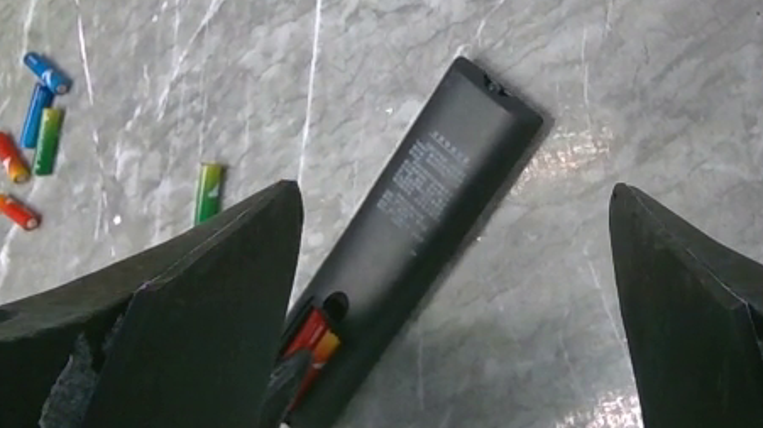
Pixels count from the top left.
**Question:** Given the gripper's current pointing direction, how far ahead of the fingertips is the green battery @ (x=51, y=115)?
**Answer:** Around 186 millimeters.

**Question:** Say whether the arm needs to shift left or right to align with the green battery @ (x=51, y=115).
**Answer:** Left.

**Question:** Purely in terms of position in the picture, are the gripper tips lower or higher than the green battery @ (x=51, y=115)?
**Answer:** Lower.

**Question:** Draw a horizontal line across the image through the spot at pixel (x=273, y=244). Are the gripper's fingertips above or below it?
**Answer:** Above.

